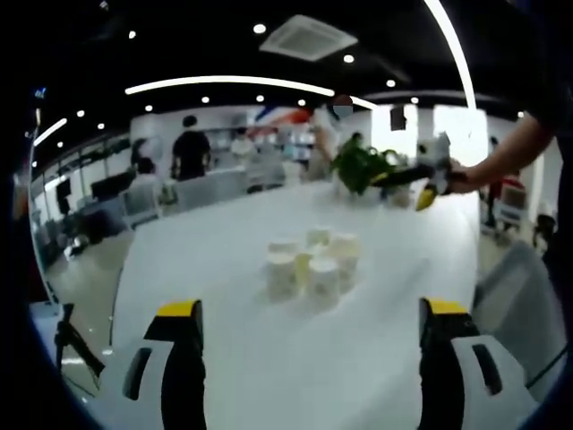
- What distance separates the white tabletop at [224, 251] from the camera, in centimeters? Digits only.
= 52.4
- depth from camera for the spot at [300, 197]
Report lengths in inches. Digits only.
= 41.0
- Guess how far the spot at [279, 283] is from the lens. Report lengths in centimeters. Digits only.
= 34.0
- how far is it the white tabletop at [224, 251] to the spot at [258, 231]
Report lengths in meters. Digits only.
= 0.155
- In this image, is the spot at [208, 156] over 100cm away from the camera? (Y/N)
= Y
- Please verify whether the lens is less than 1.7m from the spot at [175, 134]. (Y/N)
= N
